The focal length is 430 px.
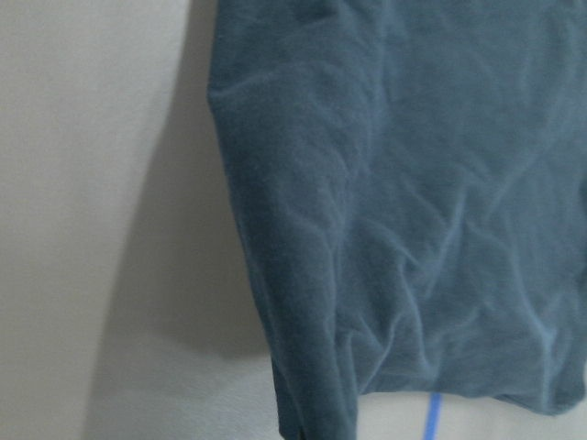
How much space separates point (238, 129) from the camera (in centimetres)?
16.9

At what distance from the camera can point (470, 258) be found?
24.5 centimetres

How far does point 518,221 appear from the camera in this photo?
274mm

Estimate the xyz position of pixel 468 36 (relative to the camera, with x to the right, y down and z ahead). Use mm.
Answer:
(100, -107, 244)

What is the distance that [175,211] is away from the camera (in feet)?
0.553

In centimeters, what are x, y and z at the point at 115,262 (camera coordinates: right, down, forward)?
(-6.6, 1.5, 15.8)

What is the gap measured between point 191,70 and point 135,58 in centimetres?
2.1

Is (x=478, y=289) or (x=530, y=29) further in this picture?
(x=530, y=29)

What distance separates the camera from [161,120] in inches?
6.49

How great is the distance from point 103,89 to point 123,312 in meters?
0.082

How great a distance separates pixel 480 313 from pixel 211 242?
0.539ft

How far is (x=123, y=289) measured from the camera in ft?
0.523

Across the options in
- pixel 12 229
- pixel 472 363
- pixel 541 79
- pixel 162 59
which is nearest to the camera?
pixel 12 229

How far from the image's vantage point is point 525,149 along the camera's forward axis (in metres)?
0.270

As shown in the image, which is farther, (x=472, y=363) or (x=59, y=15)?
(x=472, y=363)

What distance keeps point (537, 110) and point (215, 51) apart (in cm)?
21.9

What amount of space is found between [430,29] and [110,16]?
0.526ft

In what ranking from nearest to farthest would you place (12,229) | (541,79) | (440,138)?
1. (12,229)
2. (440,138)
3. (541,79)

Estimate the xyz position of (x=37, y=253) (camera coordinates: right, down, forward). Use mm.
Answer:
(-87, 11, 145)

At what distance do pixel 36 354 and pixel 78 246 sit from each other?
0.039 metres

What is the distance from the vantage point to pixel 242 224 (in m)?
0.166

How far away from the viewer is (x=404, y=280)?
0.212 m

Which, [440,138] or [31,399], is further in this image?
[440,138]
